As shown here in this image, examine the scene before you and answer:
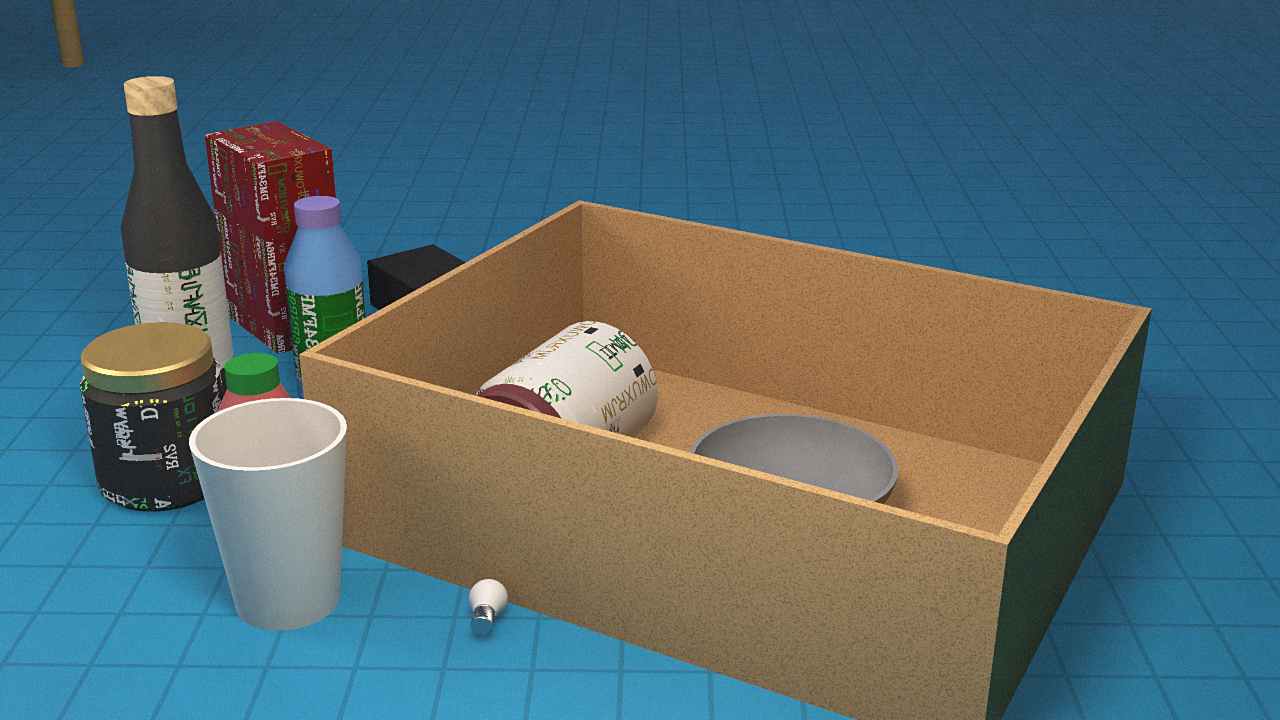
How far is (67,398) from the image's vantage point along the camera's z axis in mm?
1033

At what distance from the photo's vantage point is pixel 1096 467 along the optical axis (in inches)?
32.26

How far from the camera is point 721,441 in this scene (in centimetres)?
91.5

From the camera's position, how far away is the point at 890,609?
68.5cm

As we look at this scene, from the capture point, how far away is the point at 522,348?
1017 millimetres

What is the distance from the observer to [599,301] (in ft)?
3.517

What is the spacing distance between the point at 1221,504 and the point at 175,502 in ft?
2.099

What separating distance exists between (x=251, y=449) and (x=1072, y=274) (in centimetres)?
74.3

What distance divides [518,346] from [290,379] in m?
0.177

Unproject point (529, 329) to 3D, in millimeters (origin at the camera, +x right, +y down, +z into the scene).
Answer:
(-77, -21, 1020)

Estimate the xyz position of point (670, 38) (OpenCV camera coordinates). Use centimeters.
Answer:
(4.2, -44.6, 204.0)

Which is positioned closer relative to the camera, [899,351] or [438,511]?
[438,511]

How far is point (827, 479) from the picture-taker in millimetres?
913

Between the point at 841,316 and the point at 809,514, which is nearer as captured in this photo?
the point at 809,514

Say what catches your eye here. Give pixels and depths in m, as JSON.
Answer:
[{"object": "box", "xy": [262, 217], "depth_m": 1.053}, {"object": "bottle", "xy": [170, 225], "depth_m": 0.929}]

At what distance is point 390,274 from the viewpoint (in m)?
1.142

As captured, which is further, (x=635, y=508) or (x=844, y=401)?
(x=844, y=401)

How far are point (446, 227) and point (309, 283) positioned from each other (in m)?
0.375
